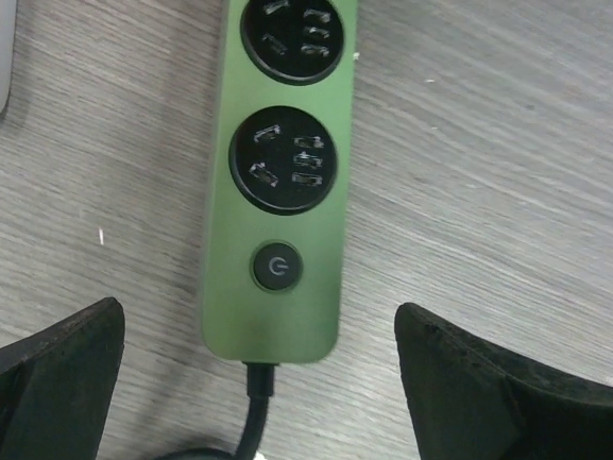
Operator: How wide is the round black button at x=276, y=260 where the fingers would close on it?
Options: 2.7 cm | 4.6 cm | 1.6 cm
Robot: 1.6 cm
Operator: Quick check: how far is the round black button at x=276, y=260 from the green power strip at x=276, y=207?
Robot: 1.7 cm.
